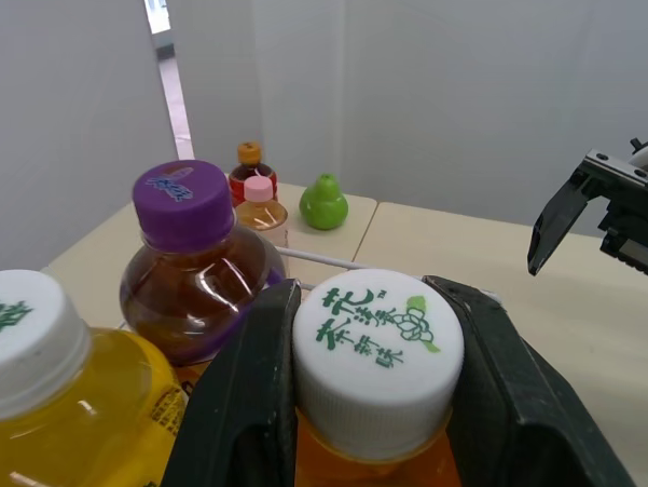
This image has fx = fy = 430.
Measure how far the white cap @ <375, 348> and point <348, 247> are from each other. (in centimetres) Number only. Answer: 51.4
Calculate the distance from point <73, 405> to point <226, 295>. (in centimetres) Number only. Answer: 5.5
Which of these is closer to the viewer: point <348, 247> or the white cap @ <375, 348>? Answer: white cap @ <375, 348>
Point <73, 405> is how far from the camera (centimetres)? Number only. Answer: 9.9
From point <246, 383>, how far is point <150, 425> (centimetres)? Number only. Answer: 6.8
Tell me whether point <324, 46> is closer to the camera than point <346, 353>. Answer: no
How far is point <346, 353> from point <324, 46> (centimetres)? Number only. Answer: 92.3
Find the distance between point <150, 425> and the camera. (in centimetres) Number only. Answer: 11.2
